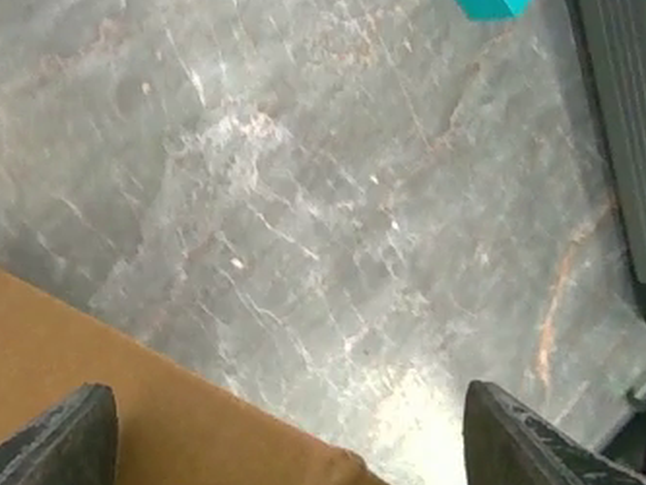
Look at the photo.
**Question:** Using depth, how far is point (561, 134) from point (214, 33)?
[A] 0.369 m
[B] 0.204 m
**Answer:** B

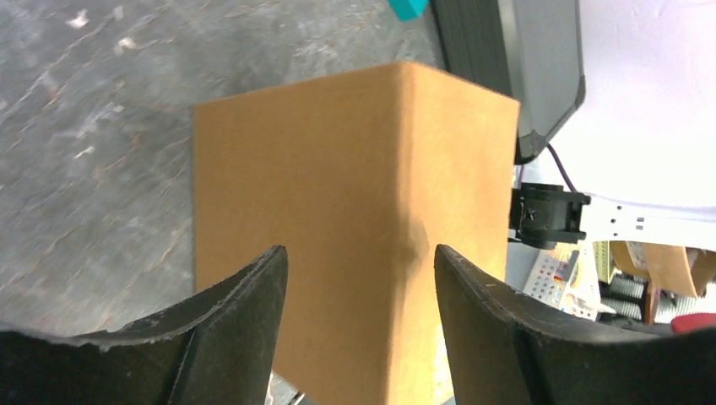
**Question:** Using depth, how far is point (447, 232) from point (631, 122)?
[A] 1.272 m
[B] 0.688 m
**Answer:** B

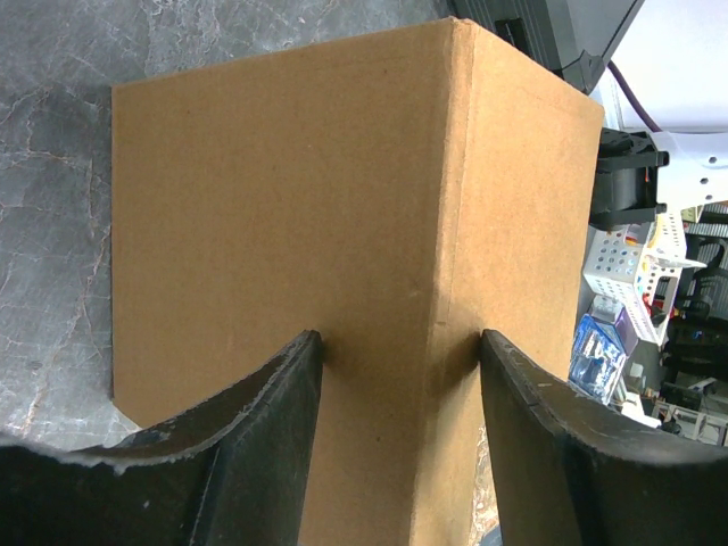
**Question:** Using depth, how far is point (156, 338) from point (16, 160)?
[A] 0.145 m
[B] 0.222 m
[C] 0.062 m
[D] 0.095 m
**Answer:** D

